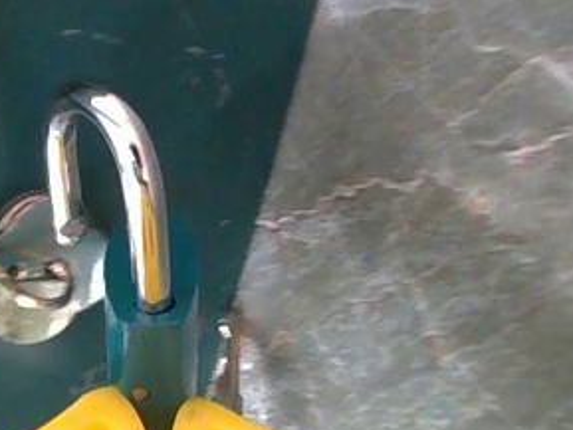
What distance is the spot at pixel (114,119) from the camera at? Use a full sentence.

From where the picture was taken, the spot at pixel (114,119) is about 8.5 centimeters away.

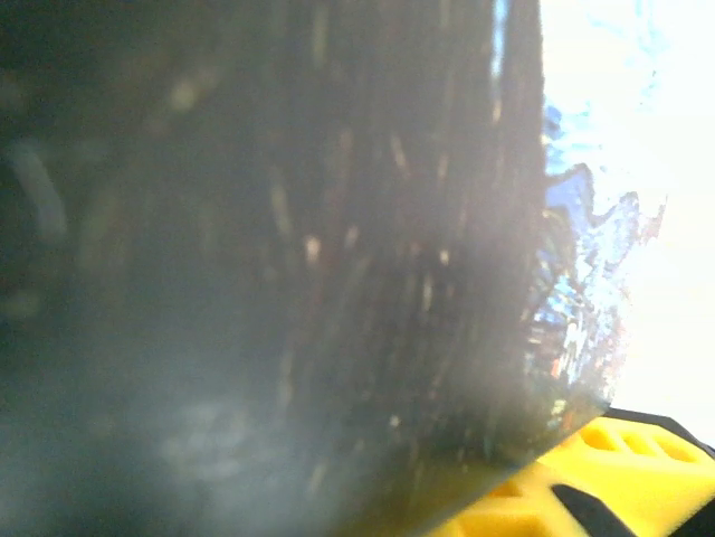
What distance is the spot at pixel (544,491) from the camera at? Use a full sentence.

From where the picture was taken, the spot at pixel (544,491) is about 6.1 centimeters away.

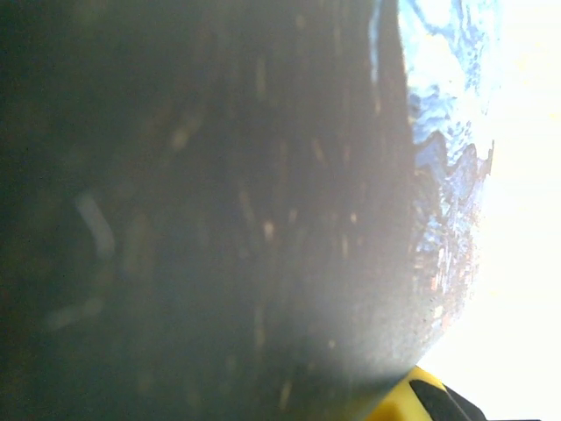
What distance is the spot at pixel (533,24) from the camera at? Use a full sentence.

From where the picture was taken, the spot at pixel (533,24) is about 50.3 centimeters away.

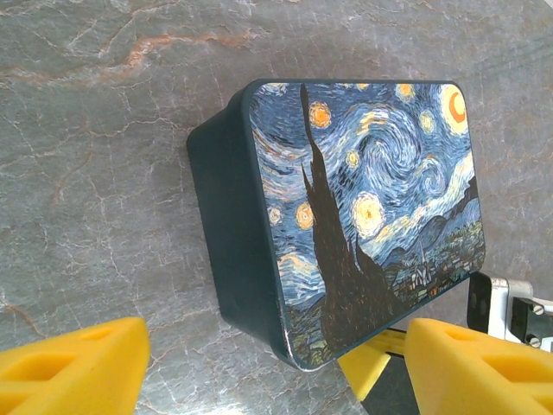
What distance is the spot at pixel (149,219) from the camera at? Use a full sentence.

From where the picture was taken, the spot at pixel (149,219) is about 18.5 centimeters away.

